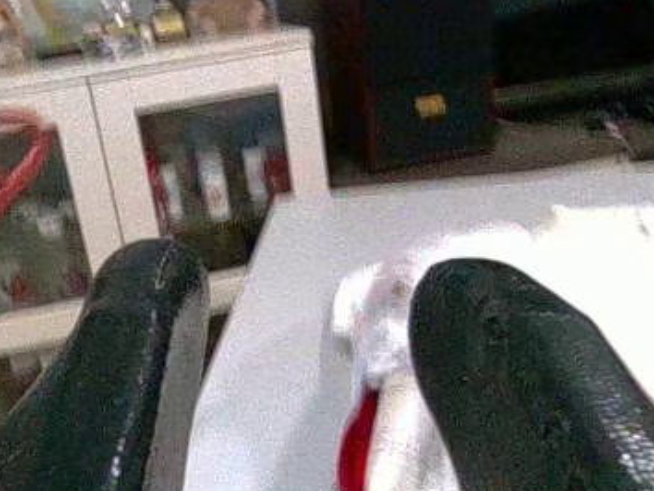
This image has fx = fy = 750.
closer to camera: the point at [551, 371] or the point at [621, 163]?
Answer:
the point at [551, 371]
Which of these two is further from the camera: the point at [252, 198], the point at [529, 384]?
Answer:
the point at [252, 198]
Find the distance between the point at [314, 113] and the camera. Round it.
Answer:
approximately 112 centimetres
